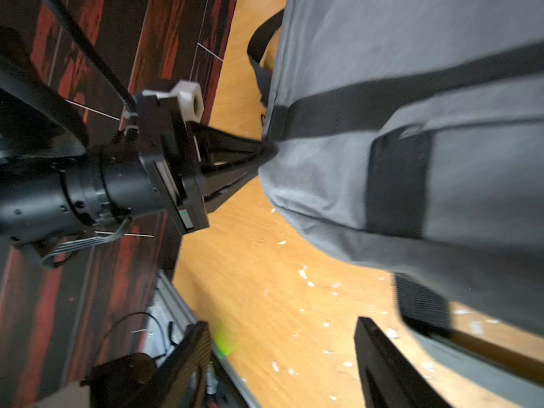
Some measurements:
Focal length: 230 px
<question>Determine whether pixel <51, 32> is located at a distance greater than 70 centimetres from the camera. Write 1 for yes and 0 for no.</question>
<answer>0</answer>
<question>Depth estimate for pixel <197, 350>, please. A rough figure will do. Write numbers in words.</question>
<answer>eight centimetres</answer>
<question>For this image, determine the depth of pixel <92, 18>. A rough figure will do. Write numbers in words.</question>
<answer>forty-four centimetres</answer>
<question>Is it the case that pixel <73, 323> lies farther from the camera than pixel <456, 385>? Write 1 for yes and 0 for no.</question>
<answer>1</answer>
